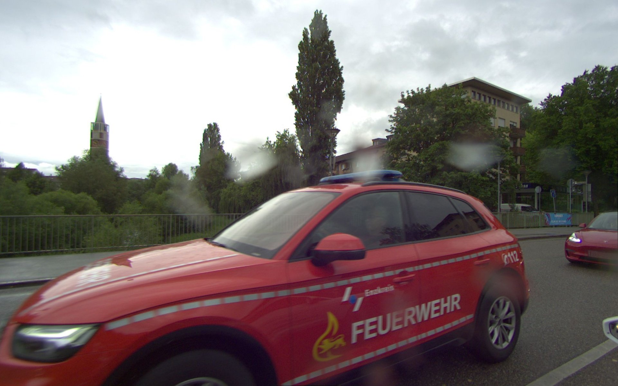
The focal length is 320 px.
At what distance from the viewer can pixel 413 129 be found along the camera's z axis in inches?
1277

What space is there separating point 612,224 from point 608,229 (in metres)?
1.87

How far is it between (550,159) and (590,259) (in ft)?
104

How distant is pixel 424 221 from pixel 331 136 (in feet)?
35.2

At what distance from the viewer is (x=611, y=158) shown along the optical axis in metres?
30.0

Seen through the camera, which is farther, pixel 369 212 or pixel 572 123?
pixel 572 123

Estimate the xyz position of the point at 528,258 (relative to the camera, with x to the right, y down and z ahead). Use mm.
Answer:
(2240, 627, 3268)

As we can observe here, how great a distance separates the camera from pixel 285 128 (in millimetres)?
65255

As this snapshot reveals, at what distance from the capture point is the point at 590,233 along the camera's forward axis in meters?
8.04

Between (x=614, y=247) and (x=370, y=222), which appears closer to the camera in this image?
(x=370, y=222)

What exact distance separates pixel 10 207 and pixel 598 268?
3503cm

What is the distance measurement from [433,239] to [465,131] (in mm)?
31111

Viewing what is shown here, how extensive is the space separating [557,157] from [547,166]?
1.92 metres

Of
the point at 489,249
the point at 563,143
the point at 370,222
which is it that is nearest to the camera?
the point at 370,222

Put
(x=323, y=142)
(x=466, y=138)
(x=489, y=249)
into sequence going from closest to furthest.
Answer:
(x=489, y=249) → (x=466, y=138) → (x=323, y=142)

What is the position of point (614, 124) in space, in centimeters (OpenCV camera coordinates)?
(2949, -661, 3081)

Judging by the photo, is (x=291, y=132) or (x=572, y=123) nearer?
(x=572, y=123)

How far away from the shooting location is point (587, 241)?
26.1 feet

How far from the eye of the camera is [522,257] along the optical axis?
3269mm

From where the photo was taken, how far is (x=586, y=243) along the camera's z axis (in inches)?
314

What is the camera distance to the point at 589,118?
107ft

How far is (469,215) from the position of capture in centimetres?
282

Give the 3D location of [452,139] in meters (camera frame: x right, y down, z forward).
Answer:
(13.50, -5.16, 30.41)
